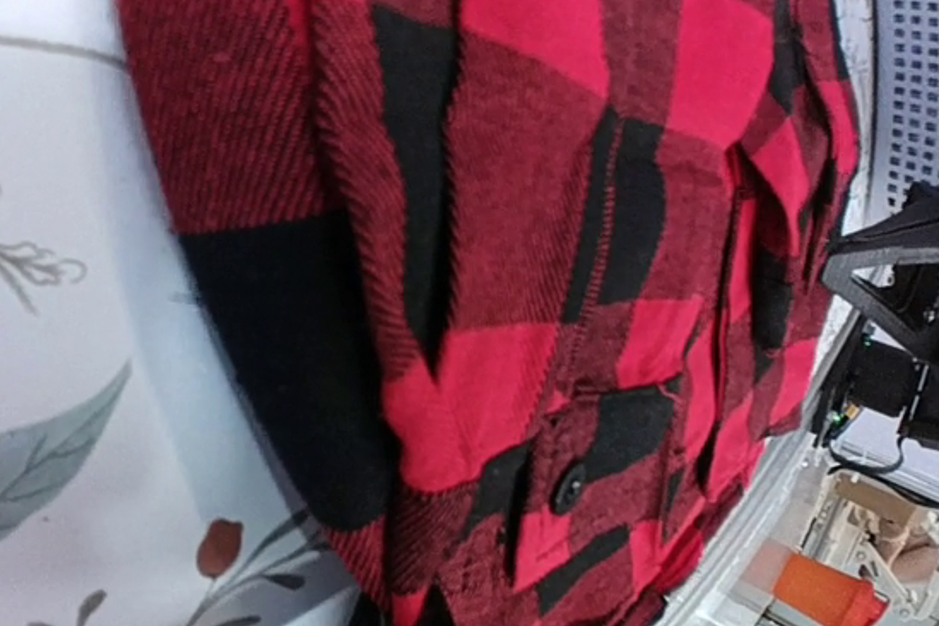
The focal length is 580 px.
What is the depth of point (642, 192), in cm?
10.4
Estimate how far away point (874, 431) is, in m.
0.503
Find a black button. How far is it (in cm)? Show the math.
Pixel: (572, 481)
Edges: (557, 513), (583, 462)
Span in pixels = √((583 − 557)² + (513 − 462)²) = 57 px
Physical span ≈ 1.2 cm
Distance from the camera = focal length × physical span ÷ span in pixels = 580 × 1.2 ÷ 57 = 12.2 cm
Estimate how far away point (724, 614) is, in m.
0.397
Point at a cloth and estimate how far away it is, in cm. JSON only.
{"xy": [508, 168], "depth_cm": 7.6}
